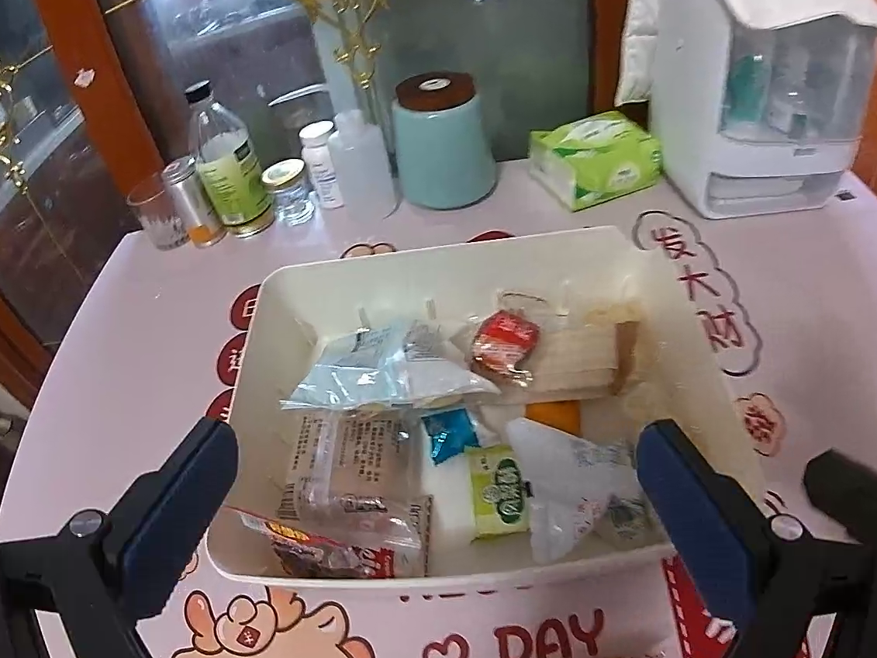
If this shot were displayed mirrored, like a selfie preview, is the white appliance located at (759, 46) on the right or left of the green snack packet located at (501, 502)?
=> left
If a sonar at the camera pinged, whose echo would come back last, the teal canister located at (444, 159) or the green snack packet located at (501, 502)?
=> the teal canister
Sliding the teal canister located at (444, 159) straight sideways in the image until it meets the white appliance located at (759, 46), which direction would it travel: right or left?
=> right
Right or left: which direction should I push the green tissue pack located at (595, 159) to widen its gap from the photo's centre line?
=> right
If someone at the camera is told to take the leftmost of the two, which do they pick, the green tissue pack located at (595, 159) or the teal canister located at (444, 159)?
=> the teal canister
If a level laser beam moves upward across the image from its bottom, which of the green snack packet located at (501, 502) or the green tissue pack located at (595, 159) does it cross first?
=> the green snack packet
